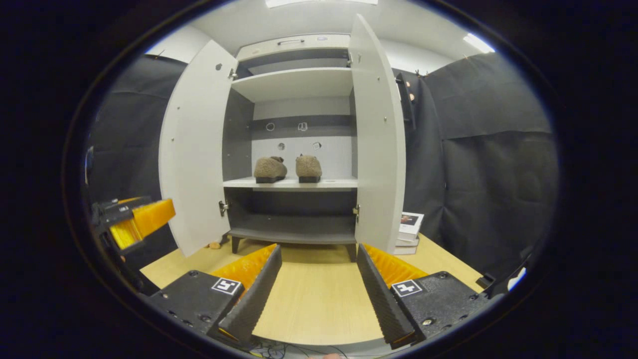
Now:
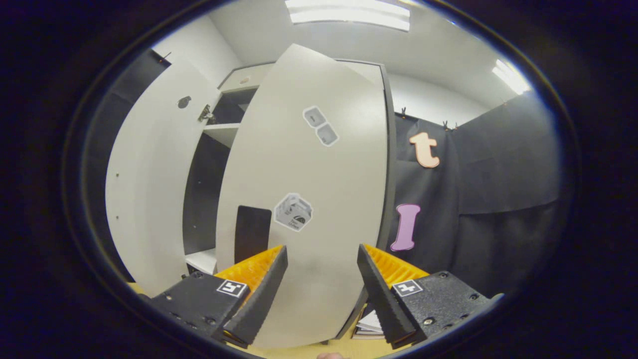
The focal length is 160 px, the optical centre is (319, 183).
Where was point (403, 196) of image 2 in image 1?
hidden
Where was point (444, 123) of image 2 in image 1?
[416, 71]
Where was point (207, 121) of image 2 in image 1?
[233, 78]
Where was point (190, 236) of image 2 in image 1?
[227, 166]
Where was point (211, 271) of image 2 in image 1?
[251, 182]
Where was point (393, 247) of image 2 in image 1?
hidden
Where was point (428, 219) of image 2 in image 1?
[415, 143]
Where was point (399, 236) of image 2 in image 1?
hidden
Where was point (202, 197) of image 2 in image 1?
[234, 132]
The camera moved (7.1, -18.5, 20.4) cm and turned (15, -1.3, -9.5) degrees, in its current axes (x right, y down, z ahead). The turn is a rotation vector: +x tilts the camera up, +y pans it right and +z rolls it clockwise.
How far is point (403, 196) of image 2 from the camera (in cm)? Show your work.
Same point in image 1: hidden, so can't triangulate
Depth by eye ≈ 75.9 cm
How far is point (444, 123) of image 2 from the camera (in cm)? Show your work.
Same point in image 1: (416, 71)
Lens distortion: too large to triangulate
Depth by eye ≈ 85.7 cm
